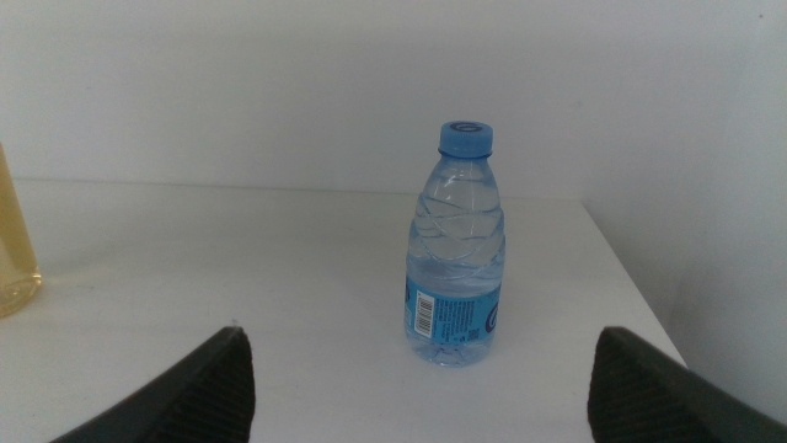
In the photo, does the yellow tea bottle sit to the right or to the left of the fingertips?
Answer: Left.
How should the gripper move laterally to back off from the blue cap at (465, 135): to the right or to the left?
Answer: Left.
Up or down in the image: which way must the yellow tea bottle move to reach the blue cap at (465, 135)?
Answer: Up.
